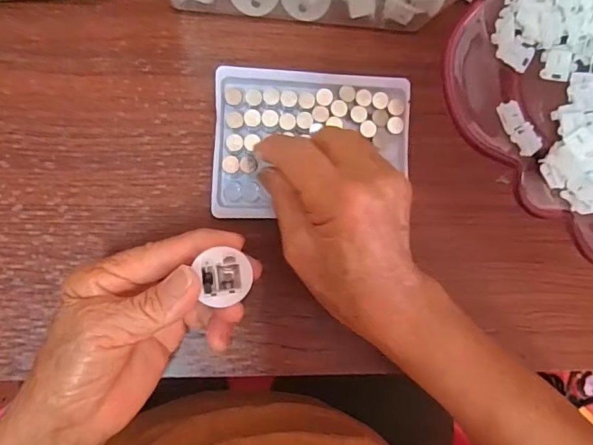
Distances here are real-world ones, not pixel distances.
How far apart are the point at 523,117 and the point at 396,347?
19.4cm

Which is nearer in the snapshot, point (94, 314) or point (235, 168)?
point (94, 314)

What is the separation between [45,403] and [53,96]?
18.9 cm

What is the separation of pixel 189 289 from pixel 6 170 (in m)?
0.158

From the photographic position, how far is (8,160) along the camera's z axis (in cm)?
29.6

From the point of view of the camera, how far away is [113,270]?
0.244 meters

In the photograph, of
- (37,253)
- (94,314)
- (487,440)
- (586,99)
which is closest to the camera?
(94,314)

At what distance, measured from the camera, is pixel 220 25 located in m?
0.323

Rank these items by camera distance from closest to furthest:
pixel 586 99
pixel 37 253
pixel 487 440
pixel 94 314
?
pixel 94 314 < pixel 487 440 < pixel 37 253 < pixel 586 99

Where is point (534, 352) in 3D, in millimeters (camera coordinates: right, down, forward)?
(168, 92, 335)

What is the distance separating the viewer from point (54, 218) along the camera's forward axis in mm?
299

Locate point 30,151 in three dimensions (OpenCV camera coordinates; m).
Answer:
(-0.169, -0.045, 0.298)

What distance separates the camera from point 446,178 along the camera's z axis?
0.338 m

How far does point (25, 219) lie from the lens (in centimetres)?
29.9

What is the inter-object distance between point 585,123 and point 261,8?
0.773 feet

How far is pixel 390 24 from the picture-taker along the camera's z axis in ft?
1.066

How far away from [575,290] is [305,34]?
0.863ft

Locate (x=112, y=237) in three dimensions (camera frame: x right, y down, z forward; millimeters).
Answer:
(-119, 10, 304)

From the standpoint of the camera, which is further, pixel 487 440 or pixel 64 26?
pixel 64 26

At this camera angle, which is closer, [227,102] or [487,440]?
[487,440]

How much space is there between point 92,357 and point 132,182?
0.123 m

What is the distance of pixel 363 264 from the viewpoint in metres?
0.232

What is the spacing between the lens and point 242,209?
0.306m
